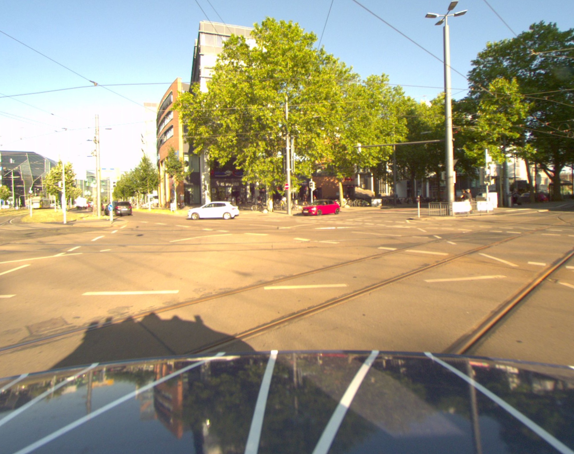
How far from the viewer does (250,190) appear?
203 feet

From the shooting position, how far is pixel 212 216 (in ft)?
76.5

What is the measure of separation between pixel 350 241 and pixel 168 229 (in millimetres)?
10122

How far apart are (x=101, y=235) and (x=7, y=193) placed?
277 feet

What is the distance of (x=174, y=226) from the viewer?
18115 millimetres

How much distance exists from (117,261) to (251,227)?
894 centimetres

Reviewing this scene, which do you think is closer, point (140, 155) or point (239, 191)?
point (140, 155)

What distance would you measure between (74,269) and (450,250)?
10.4 meters

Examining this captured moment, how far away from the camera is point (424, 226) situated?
16.5 meters

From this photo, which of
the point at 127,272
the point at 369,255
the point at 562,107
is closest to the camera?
the point at 127,272

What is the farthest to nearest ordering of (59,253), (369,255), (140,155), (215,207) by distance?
1. (140,155)
2. (215,207)
3. (59,253)
4. (369,255)

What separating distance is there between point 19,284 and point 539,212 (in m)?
31.2

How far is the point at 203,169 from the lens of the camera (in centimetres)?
5100

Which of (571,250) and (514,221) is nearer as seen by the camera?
(571,250)

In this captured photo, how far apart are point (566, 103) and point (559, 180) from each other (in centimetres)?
1639

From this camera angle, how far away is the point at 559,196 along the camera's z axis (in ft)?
140

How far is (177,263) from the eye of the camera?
7934mm

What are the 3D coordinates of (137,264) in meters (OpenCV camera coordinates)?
(-3.97, 0.97, 7.85)

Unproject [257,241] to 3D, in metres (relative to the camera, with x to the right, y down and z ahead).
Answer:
(-1.15, 0.52, 11.47)

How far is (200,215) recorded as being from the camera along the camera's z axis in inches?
918

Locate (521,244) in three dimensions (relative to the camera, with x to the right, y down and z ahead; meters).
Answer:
(7.70, 0.52, 10.31)

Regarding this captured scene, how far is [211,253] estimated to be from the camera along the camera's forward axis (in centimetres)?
929
